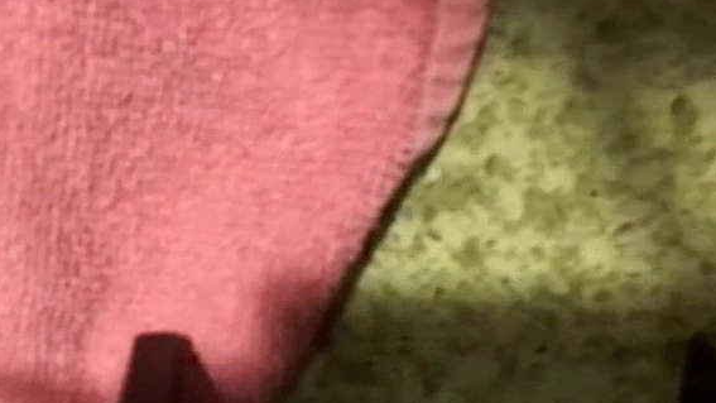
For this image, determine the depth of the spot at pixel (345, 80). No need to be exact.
Looks like 16cm.
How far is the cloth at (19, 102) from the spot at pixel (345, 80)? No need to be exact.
Best guess: 6cm.
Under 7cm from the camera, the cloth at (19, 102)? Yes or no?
no
